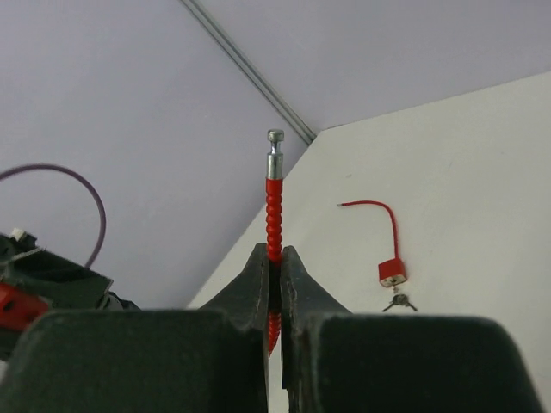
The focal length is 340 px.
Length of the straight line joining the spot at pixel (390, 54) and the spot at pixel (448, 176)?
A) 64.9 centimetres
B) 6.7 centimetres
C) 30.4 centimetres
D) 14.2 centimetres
C)
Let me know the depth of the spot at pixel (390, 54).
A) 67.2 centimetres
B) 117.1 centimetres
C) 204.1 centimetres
A)
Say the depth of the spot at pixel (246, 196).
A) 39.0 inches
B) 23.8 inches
A)
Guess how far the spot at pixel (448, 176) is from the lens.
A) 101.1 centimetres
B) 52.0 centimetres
B)
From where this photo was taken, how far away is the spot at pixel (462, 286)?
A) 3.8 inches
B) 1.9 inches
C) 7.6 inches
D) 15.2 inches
D)
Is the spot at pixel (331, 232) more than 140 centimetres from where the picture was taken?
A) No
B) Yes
A)
